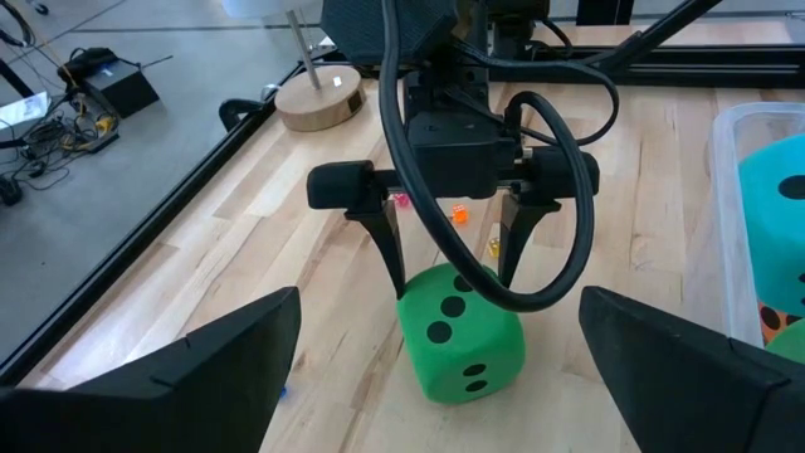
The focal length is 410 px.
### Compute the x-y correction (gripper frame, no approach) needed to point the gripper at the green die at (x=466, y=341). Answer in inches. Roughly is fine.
Right 1 in, down 4 in

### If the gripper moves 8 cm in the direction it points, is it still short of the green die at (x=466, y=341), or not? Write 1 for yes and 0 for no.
1

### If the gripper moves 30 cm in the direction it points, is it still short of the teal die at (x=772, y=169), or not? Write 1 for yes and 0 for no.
0

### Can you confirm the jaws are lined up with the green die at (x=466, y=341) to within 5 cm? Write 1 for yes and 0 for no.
0

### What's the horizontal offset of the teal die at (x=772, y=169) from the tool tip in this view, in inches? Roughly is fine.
Right 8 in

